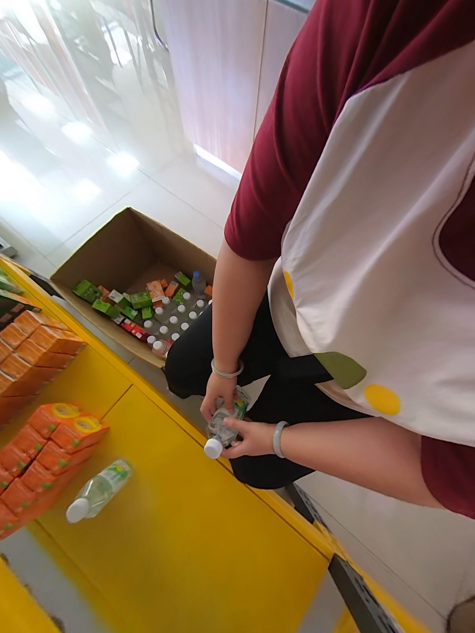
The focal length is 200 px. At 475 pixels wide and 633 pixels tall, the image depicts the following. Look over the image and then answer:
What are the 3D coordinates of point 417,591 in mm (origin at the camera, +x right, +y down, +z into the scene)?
(731, 1119, 822)

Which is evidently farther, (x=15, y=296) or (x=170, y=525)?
(x=15, y=296)

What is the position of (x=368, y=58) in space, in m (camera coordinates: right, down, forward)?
(0.074, -0.145, 0.114)

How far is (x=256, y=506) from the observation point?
530 millimetres

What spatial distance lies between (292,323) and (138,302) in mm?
831

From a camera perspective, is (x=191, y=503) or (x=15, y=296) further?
(x=15, y=296)

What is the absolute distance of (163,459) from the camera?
573 mm

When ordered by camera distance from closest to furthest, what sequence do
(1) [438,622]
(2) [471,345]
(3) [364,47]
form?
(3) [364,47] → (2) [471,345] → (1) [438,622]

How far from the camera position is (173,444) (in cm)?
60.2

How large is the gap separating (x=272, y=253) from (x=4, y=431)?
33.39 inches

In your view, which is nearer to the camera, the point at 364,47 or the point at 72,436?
the point at 364,47

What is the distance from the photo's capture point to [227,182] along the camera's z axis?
1484mm

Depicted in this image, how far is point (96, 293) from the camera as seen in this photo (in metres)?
0.892

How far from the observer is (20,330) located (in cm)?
52.7

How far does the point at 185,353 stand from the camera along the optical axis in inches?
20.34

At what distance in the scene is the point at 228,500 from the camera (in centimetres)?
53.2

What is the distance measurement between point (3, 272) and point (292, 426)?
101.0 centimetres

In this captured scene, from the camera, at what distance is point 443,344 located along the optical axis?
147 mm

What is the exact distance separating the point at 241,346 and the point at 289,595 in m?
0.579

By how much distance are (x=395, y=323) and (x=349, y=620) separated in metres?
0.786

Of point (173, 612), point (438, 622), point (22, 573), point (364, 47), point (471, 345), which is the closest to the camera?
point (364, 47)

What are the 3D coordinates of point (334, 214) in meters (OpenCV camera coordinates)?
(0.078, -0.083, 0.164)

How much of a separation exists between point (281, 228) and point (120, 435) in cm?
68.5
